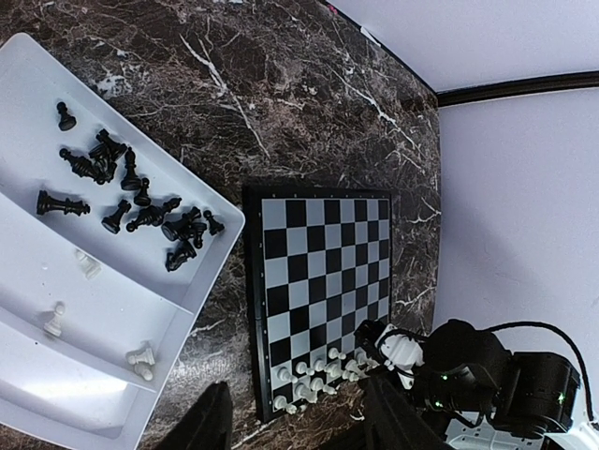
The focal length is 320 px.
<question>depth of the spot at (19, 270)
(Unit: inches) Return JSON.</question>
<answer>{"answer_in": 7.4}</answer>
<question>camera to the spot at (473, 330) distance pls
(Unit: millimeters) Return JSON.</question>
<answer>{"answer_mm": 253}</answer>
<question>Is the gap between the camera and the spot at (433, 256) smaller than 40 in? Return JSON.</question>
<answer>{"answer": true}</answer>
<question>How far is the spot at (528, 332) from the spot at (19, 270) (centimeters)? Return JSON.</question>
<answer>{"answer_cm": 89.1}</answer>
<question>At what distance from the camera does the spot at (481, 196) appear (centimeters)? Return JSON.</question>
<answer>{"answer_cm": 70.4}</answer>
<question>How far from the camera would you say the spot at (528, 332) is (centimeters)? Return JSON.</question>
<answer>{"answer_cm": 58.3}</answer>
